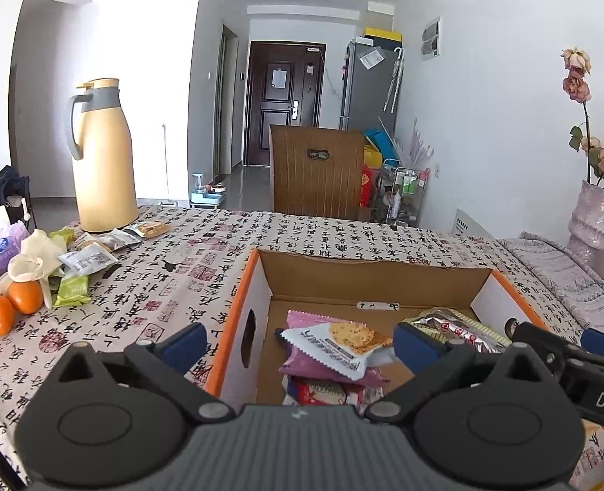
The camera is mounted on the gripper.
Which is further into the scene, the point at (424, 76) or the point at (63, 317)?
Looks like the point at (424, 76).

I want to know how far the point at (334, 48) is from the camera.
The camera is 3.76 m from the point at (334, 48).

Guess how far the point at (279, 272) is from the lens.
Roughly 0.35 m.

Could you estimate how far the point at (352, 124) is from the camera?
The point at (352, 124) sits about 2.80 m away.

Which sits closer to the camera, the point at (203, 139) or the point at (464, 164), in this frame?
The point at (464, 164).

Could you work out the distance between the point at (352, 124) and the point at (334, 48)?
About 2.05 m apart.

